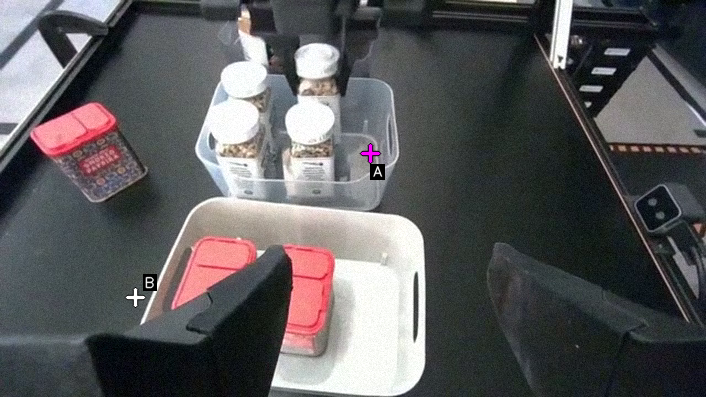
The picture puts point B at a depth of 0.33 m.
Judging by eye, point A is 0.45 m from the camera.
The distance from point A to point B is 0.30 m.
